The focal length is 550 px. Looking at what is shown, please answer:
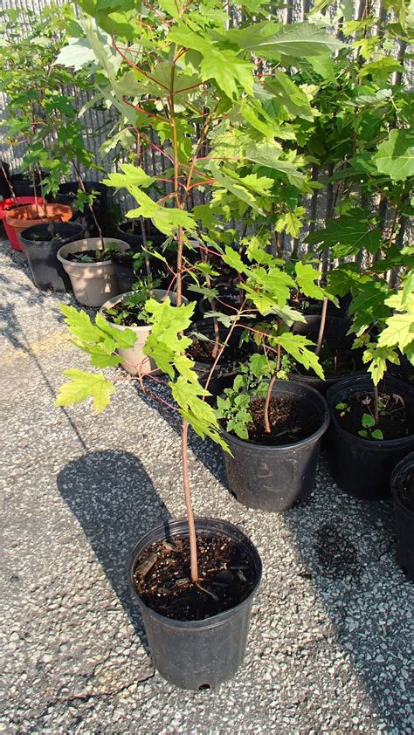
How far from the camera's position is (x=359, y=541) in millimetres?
2467

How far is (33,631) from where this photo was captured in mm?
2162

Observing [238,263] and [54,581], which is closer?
[238,263]

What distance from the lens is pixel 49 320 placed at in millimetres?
4598

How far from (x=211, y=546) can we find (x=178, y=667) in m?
0.41

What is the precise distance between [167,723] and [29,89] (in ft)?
15.6

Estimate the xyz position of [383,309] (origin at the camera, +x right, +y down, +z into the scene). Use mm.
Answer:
(718, -236, 2232)

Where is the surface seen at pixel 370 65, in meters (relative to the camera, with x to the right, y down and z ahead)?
(0.66, -1.22, 2.22)

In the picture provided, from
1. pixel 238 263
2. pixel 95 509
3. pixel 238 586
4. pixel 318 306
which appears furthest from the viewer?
pixel 318 306

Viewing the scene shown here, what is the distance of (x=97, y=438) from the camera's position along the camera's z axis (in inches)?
125

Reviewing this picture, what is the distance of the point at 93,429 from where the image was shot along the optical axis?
128 inches

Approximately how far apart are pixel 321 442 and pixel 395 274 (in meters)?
1.15

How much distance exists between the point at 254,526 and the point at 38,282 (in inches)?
134

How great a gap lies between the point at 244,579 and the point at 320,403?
1062 mm

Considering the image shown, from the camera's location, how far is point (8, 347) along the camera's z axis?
4219 mm

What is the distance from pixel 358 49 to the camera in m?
3.02

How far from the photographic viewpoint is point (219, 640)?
1.80 metres

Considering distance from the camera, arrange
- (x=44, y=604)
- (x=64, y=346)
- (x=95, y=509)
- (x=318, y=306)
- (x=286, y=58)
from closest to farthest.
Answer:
(x=286, y=58), (x=44, y=604), (x=95, y=509), (x=318, y=306), (x=64, y=346)

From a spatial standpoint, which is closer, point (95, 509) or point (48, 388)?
point (95, 509)

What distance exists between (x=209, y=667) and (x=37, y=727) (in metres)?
0.61

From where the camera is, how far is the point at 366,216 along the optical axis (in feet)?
7.50

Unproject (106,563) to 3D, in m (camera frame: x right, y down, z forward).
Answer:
(-0.44, 0.86, 2.42)

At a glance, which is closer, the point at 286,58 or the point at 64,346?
the point at 286,58
